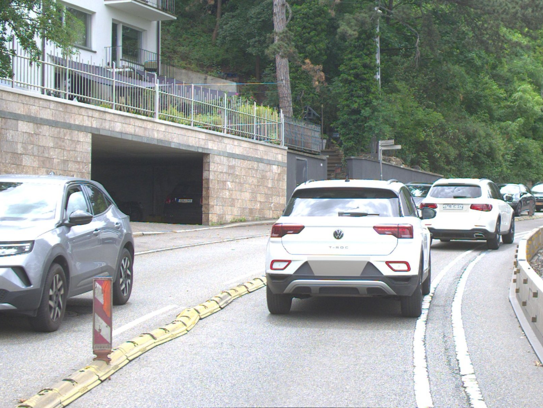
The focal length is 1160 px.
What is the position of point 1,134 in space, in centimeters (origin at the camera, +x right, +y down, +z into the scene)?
(-598, -153, 2580)

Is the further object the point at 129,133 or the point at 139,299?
the point at 129,133

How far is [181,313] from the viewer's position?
43.5 feet

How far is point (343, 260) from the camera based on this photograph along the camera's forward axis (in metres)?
12.2

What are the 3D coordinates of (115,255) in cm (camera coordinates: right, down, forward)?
(-177, 58, 1329)

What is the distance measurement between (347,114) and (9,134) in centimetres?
2244

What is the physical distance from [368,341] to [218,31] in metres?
50.0

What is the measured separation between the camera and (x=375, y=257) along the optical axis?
12288 millimetres

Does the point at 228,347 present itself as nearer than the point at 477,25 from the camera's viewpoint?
Yes

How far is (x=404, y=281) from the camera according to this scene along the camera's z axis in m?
12.2

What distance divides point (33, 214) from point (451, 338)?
207 inches

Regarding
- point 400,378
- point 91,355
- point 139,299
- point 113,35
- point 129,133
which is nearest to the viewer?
point 400,378

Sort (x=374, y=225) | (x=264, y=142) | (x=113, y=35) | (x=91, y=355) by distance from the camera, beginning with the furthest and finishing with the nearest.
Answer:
(x=113, y=35)
(x=264, y=142)
(x=374, y=225)
(x=91, y=355)

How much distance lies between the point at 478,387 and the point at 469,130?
156 feet

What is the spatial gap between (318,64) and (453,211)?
17607mm

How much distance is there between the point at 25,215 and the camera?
14.0 m

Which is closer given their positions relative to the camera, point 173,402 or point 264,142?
point 173,402

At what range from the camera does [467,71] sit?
6542 centimetres

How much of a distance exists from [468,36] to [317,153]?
57.7 ft

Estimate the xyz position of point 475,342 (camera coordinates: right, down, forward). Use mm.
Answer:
(1991, 1343, 11322)

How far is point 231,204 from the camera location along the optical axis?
35.8 m

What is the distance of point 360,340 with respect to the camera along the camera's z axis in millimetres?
11514

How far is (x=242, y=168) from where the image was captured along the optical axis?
36396 mm
